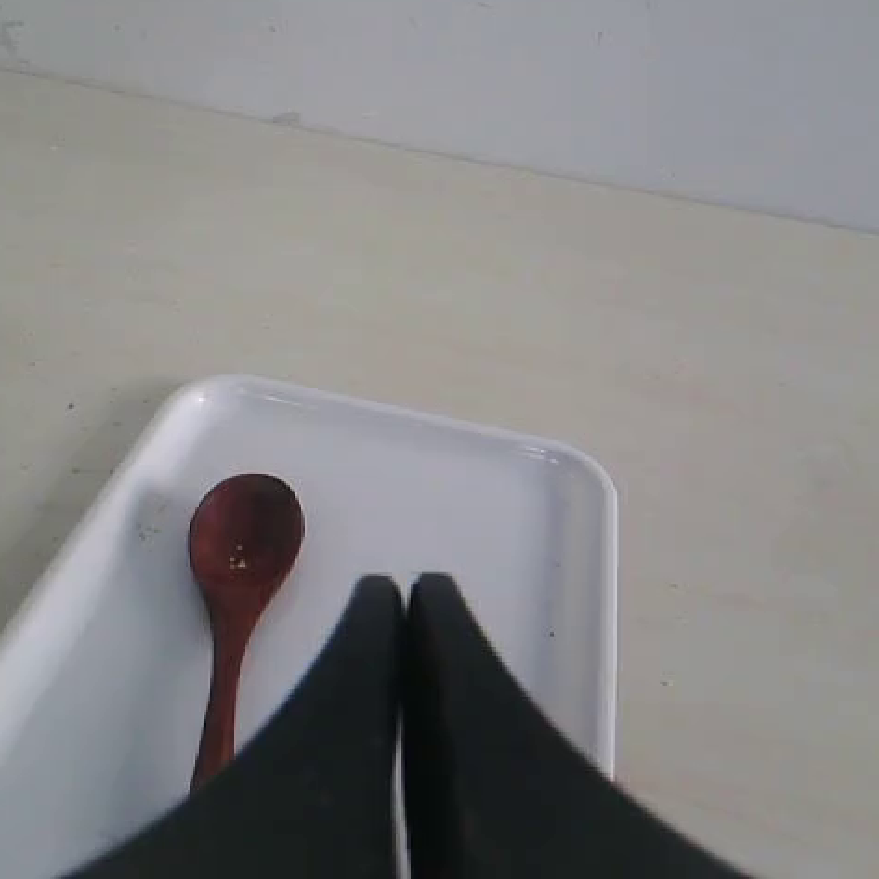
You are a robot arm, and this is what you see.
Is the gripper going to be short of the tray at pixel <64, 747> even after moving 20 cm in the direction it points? no
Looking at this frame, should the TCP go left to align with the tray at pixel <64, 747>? yes
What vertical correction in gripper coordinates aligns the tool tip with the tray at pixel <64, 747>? down: 12.6 cm
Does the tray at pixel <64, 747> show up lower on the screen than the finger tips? yes
